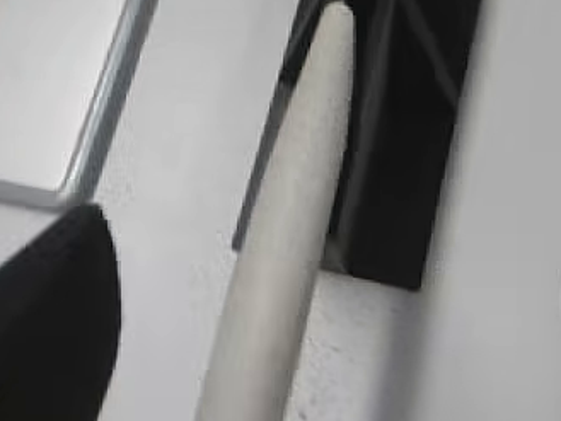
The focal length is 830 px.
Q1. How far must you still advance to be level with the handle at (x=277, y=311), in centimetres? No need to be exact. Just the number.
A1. 6

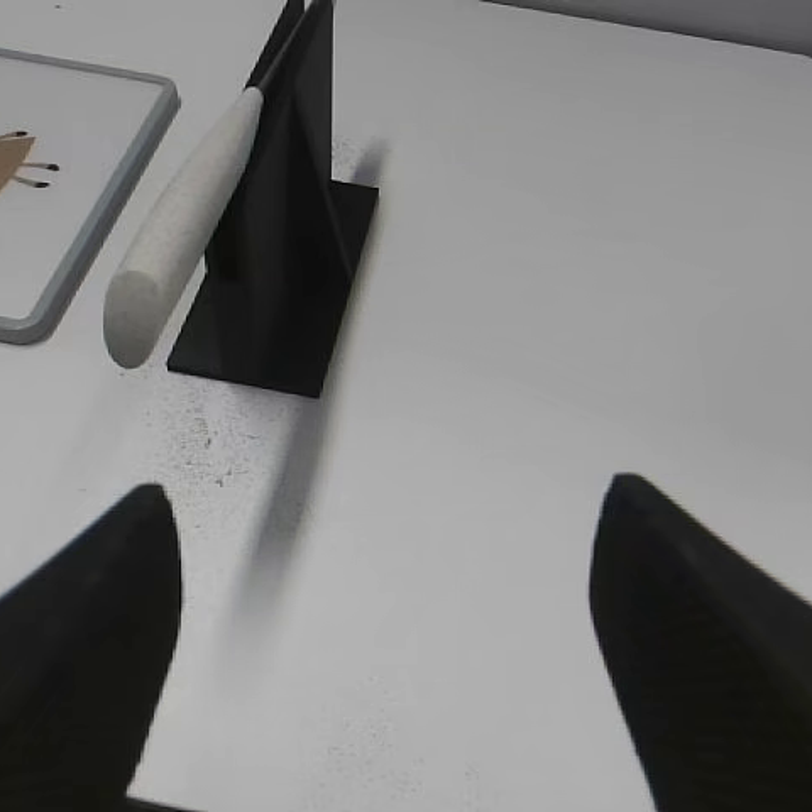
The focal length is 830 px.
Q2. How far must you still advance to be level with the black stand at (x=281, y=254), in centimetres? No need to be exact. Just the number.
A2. 29

